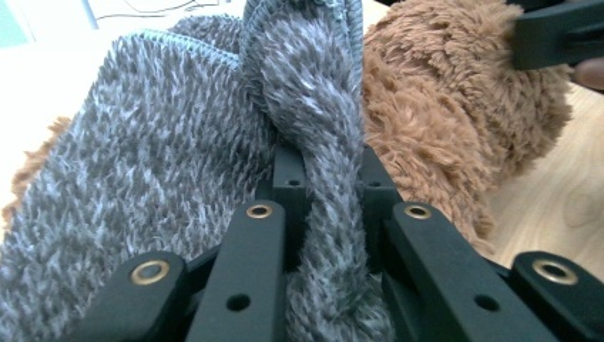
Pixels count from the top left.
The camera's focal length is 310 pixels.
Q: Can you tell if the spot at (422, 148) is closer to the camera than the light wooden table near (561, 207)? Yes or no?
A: Yes
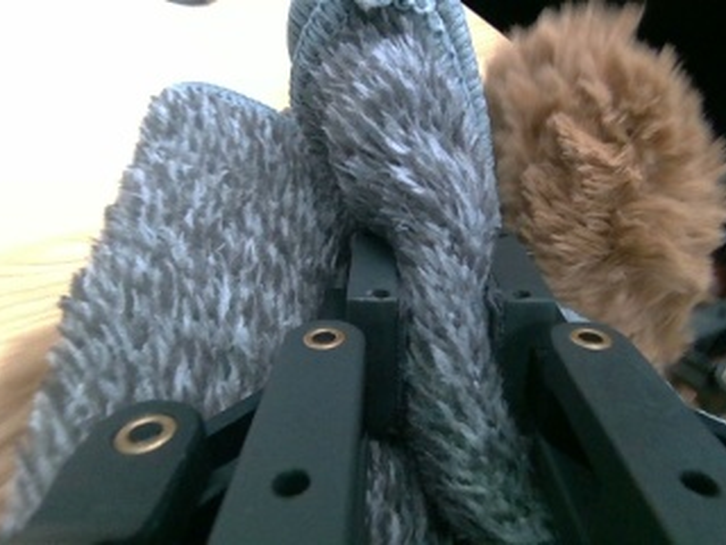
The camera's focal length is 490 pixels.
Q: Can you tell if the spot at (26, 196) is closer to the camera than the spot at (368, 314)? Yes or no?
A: No
